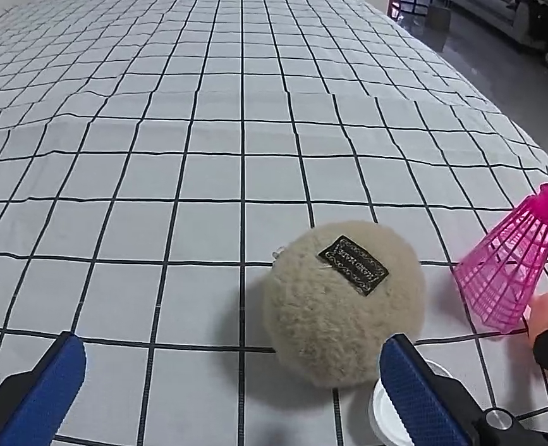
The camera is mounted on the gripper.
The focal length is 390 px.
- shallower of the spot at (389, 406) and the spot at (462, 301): the spot at (389, 406)
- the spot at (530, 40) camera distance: 320.3 cm
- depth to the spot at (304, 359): 13.4 cm
